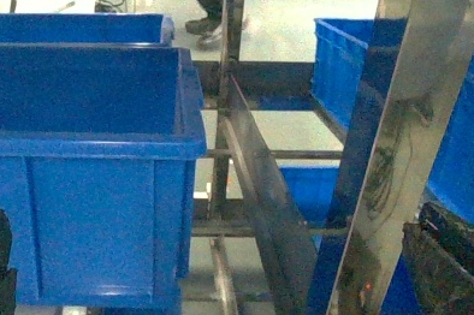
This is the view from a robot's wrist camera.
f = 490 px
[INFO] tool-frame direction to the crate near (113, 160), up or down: down
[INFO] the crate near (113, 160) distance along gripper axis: 230 millimeters
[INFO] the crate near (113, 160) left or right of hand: left
